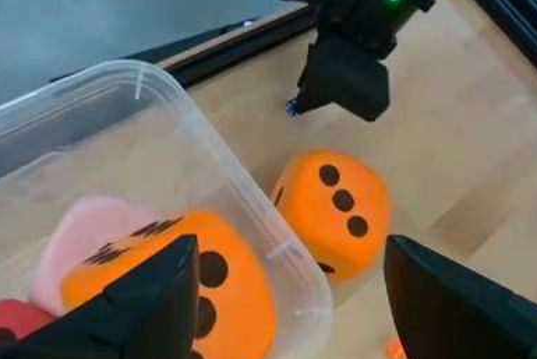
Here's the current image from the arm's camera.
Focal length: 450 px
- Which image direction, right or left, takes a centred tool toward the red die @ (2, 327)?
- Left.
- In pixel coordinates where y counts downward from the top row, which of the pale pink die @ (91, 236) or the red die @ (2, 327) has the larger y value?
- The red die.
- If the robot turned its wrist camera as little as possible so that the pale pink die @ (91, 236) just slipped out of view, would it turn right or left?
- Right.
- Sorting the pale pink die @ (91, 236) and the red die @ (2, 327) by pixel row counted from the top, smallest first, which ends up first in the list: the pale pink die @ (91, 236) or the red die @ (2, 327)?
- The pale pink die.
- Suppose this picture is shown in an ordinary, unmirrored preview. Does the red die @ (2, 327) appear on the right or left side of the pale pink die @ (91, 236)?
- Left.
